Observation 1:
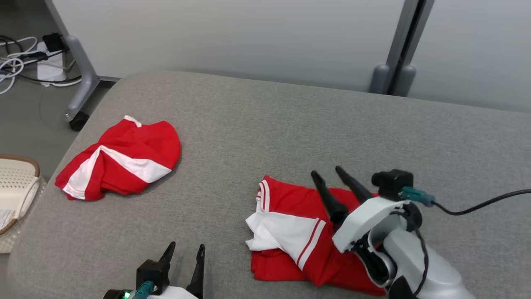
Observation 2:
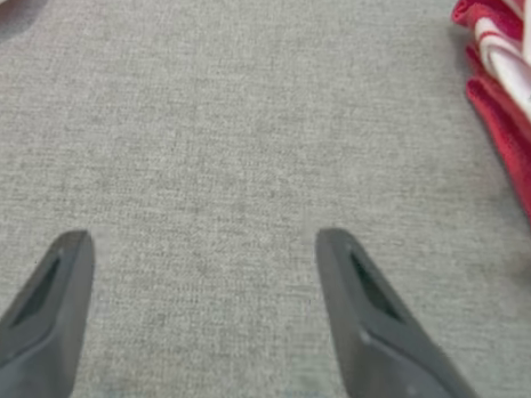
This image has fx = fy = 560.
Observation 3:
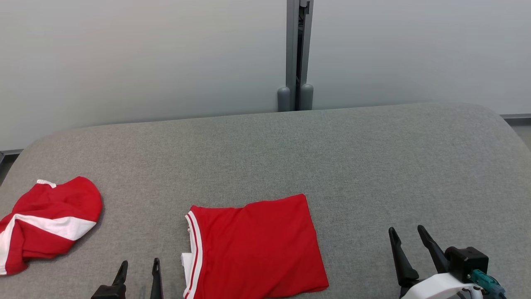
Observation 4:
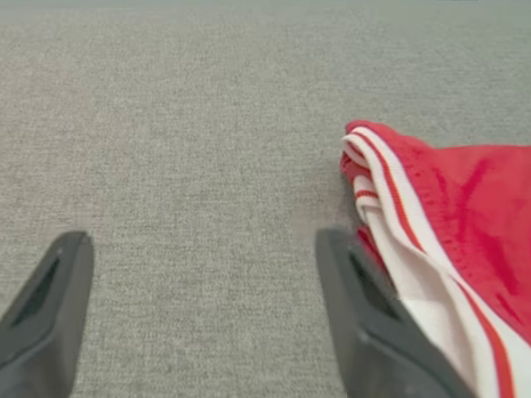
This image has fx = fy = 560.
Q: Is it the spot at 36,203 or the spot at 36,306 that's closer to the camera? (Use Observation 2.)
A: spot at 36,306
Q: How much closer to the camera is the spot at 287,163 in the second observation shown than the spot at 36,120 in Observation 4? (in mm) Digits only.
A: 90
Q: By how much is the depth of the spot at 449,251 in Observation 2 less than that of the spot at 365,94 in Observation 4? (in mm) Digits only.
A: 130
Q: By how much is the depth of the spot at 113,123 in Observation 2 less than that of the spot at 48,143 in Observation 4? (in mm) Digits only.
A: 68
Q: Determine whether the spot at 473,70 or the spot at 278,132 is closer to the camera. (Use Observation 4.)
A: spot at 278,132
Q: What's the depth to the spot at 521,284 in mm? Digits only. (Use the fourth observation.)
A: 175
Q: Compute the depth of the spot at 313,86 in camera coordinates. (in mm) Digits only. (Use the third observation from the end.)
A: 203
